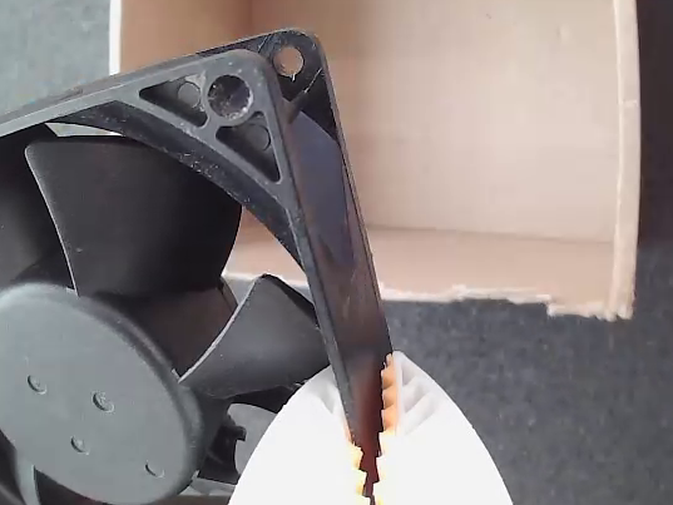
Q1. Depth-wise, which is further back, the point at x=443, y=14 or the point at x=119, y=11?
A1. the point at x=443, y=14

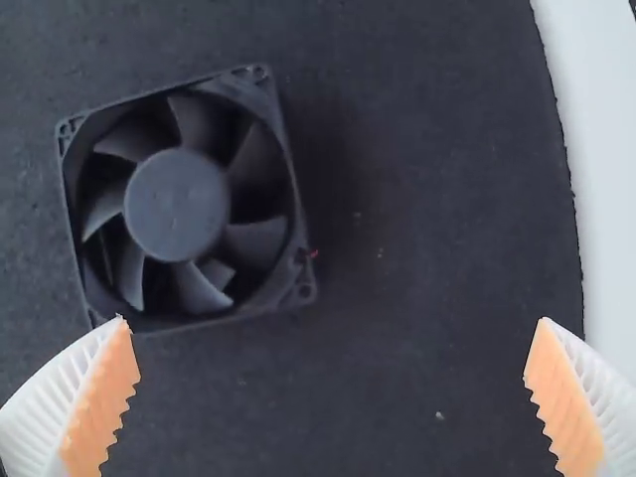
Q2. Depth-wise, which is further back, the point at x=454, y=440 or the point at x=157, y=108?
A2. the point at x=454, y=440

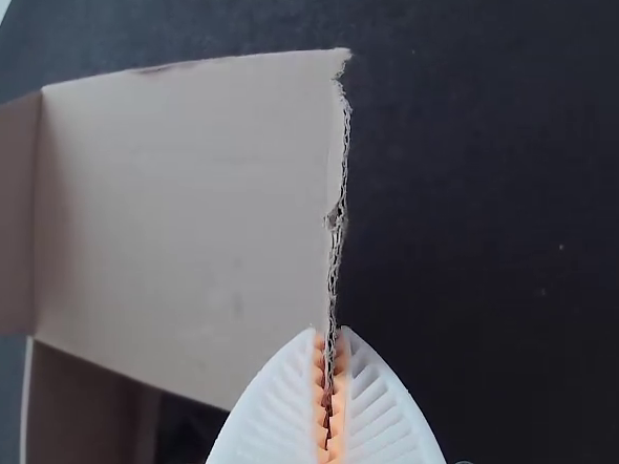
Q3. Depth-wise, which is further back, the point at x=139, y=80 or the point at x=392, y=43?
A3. the point at x=392, y=43

